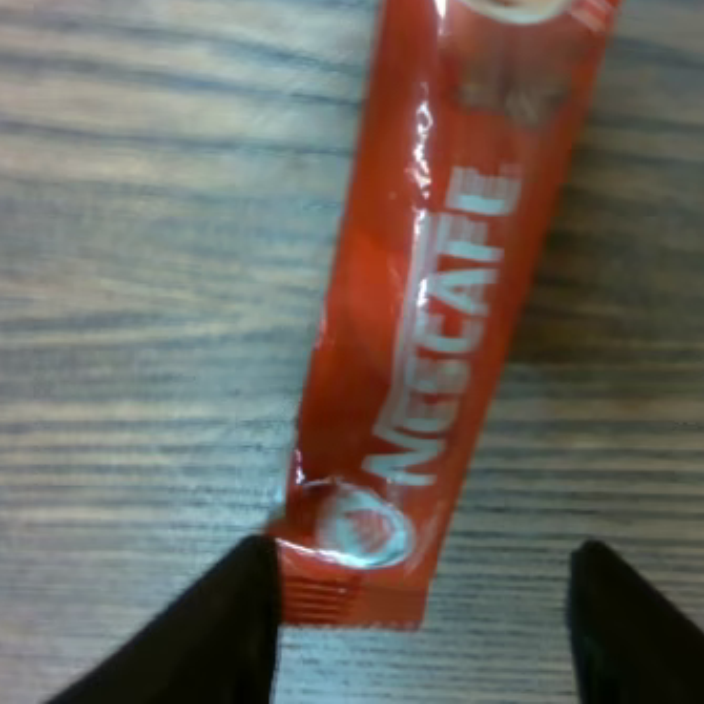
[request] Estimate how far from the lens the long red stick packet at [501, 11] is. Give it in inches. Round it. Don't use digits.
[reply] Three inches.
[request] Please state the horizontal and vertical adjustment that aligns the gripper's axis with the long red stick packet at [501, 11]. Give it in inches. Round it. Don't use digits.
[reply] Zero inches right; three inches up.
